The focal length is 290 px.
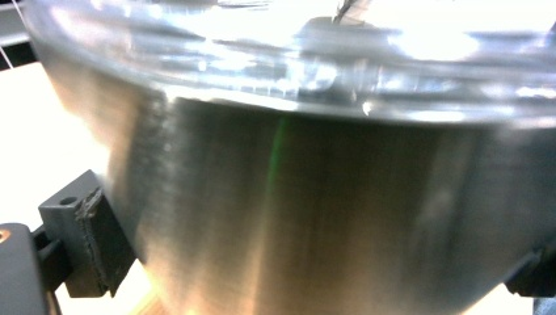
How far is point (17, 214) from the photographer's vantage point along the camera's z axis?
0.636 feet

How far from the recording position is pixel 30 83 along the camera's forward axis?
1.108 ft

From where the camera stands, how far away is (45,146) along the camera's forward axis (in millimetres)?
247

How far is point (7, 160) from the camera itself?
230 millimetres

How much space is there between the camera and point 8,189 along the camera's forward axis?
208 millimetres

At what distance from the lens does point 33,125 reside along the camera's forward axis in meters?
0.270

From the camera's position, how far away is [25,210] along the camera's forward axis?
0.645 feet

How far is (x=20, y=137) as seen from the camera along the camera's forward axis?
25.5 cm

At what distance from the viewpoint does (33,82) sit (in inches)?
13.38
